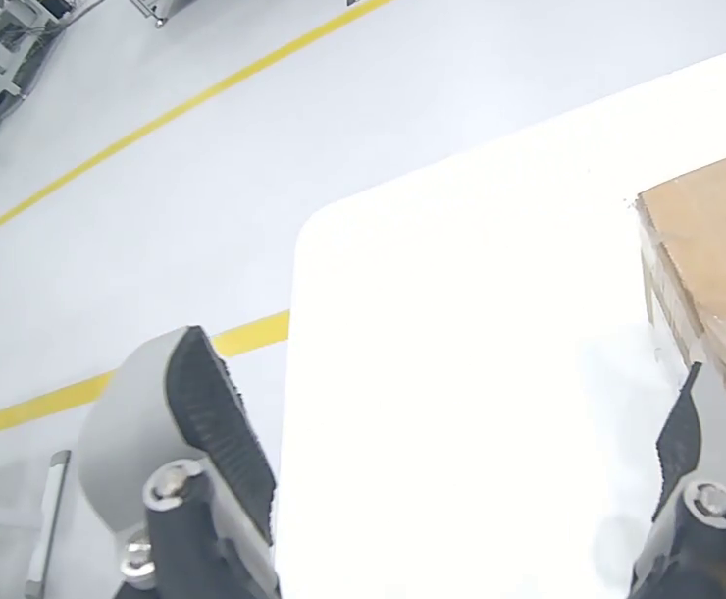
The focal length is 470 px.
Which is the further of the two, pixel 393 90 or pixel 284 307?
pixel 393 90

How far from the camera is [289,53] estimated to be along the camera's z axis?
91.80 inches

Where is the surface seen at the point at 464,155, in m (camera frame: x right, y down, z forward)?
(0.120, -0.171, 0.562)

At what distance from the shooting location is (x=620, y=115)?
0.470m

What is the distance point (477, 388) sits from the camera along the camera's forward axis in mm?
419

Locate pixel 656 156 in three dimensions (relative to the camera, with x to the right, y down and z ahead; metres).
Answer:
(0.285, -0.143, 0.426)

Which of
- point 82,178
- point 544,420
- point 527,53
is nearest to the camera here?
point 544,420

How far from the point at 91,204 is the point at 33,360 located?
0.844 meters

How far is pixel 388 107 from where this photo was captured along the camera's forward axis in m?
1.763

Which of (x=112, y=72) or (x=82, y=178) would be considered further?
(x=112, y=72)

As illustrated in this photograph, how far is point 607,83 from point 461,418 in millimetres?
1304

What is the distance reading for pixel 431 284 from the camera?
0.502 m

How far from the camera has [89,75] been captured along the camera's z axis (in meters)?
3.653

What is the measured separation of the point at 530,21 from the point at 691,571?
1.910 meters

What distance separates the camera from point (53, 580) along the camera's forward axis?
1.542 m

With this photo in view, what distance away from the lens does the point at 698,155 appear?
1.319ft

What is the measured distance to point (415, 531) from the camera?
387mm

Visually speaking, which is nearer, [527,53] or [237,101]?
[527,53]

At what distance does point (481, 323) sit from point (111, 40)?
4.271m

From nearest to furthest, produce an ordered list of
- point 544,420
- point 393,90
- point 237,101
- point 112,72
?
point 544,420
point 393,90
point 237,101
point 112,72

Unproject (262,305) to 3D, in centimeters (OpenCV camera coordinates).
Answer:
(-31.9, 2.3, 160.3)

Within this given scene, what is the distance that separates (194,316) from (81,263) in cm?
96.1

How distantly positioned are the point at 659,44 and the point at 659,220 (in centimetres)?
143.3
